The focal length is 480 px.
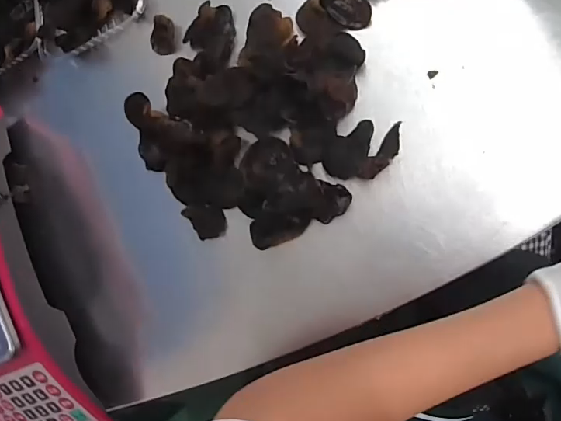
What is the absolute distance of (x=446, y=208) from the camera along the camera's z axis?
1.127 ft

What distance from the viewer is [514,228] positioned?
1.078 feet

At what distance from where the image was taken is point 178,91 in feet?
1.251

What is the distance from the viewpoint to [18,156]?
0.442 meters

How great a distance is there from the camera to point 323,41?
34.2 centimetres

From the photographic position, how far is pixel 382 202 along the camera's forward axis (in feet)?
1.169

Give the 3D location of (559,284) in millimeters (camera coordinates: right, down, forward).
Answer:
(166, 50, 250)

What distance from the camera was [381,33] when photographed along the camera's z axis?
0.358m

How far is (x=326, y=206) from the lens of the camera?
13.80 inches

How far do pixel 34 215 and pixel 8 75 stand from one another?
0.558 ft

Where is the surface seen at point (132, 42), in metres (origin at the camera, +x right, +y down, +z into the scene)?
(-0.141, -0.152, 0.410)

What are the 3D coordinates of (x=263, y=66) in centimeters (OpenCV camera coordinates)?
(-1.3, -11.0, 35.4)

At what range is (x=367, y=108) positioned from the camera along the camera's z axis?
0.358 meters
